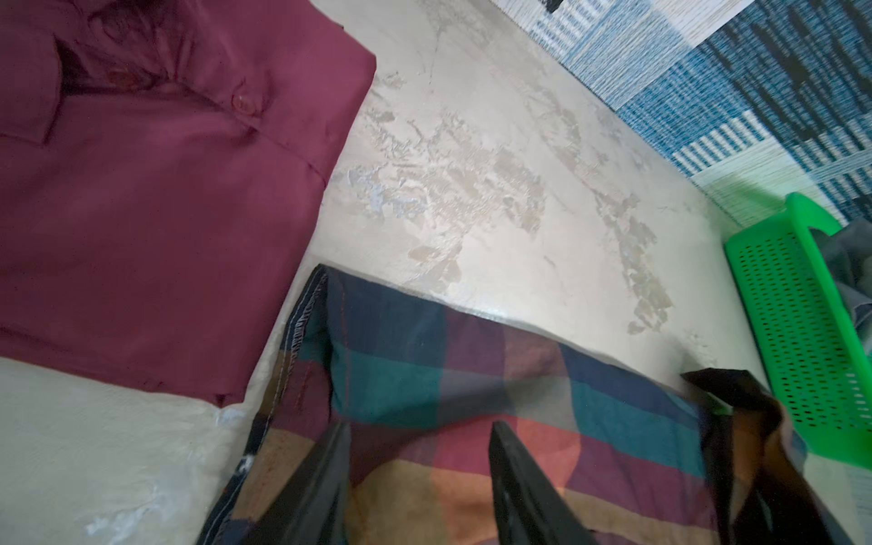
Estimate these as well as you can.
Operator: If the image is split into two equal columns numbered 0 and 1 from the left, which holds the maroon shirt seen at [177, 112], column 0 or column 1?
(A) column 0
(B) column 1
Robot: A
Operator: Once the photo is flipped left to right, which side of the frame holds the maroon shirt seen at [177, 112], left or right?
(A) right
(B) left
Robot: A
